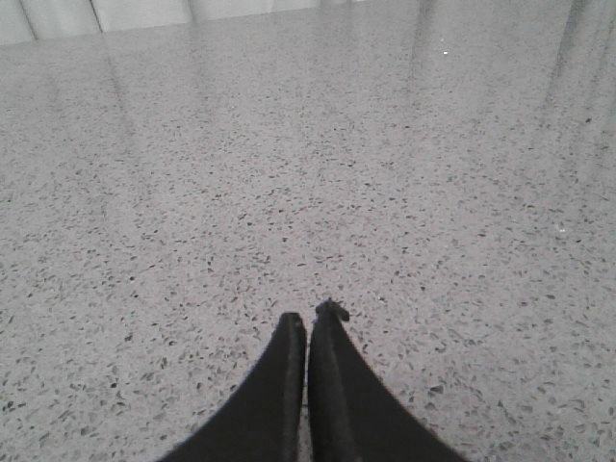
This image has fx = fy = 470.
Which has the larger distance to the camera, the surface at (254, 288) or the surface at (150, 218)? the surface at (150, 218)
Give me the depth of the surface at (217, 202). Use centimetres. roughly 25 cm
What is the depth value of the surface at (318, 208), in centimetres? roughly 24 cm
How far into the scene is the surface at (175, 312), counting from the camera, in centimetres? roughly 19 cm
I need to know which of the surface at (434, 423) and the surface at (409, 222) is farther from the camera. the surface at (409, 222)
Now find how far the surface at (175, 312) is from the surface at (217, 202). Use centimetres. roughly 8 cm
